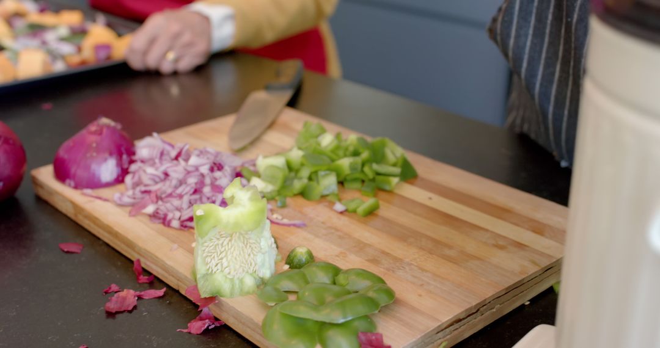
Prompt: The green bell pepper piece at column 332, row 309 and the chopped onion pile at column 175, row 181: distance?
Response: 0.287 metres

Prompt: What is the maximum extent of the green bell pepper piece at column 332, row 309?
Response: 0.073 metres

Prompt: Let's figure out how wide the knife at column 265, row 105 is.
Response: 0.040 metres

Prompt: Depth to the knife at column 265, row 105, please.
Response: 1.266 metres

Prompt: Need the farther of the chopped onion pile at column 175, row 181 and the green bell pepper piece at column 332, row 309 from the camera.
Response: The chopped onion pile

